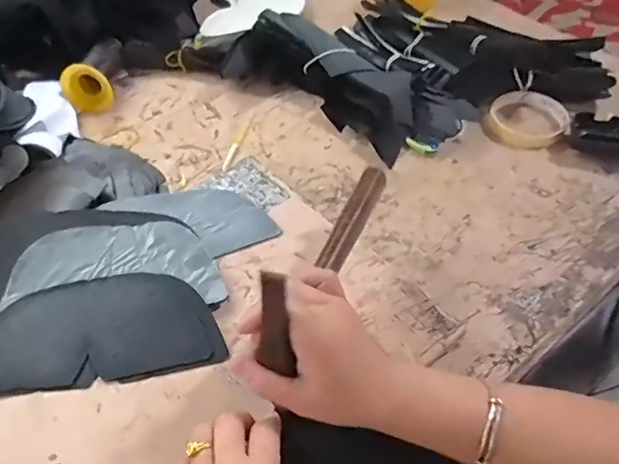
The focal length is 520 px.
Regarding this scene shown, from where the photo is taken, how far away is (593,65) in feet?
2.185

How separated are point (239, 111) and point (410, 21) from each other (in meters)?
0.252

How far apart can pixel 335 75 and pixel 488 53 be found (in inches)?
7.20

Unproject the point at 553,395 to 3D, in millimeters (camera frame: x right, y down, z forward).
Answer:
(166, 113, 370)

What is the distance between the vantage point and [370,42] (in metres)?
0.739

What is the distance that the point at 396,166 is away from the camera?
608 mm

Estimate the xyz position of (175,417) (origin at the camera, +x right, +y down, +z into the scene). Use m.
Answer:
(-0.106, 0.146, 0.396)

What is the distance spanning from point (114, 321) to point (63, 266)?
0.255ft

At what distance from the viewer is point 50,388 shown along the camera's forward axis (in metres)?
0.406

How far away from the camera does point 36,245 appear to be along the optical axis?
0.470 metres

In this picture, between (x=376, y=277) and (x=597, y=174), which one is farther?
(x=597, y=174)

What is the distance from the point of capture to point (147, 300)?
1.467 ft

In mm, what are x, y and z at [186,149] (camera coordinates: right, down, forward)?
(-150, -98, 626)

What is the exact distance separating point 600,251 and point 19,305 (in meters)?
0.541

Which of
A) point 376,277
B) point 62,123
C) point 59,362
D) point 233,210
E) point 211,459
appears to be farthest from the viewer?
point 62,123

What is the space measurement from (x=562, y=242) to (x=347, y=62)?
1.059 ft

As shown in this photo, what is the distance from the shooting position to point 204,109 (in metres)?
0.672

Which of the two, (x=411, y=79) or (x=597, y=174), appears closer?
(x=597, y=174)

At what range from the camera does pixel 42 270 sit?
1.511ft

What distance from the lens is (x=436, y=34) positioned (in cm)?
69.3

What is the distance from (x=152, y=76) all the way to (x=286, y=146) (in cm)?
23.3

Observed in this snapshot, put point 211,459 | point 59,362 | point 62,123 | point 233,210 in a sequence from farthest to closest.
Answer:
point 62,123
point 233,210
point 59,362
point 211,459

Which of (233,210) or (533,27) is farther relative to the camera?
(533,27)
